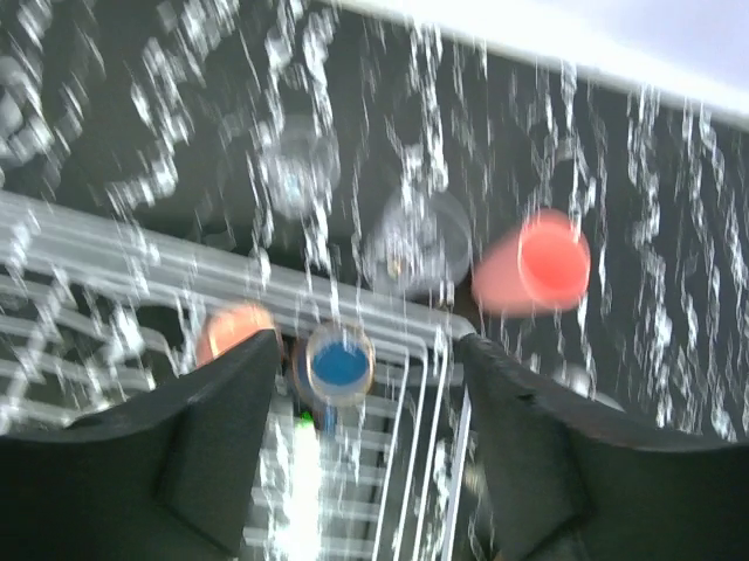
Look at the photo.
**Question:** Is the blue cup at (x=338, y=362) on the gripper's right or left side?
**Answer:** The answer is left.

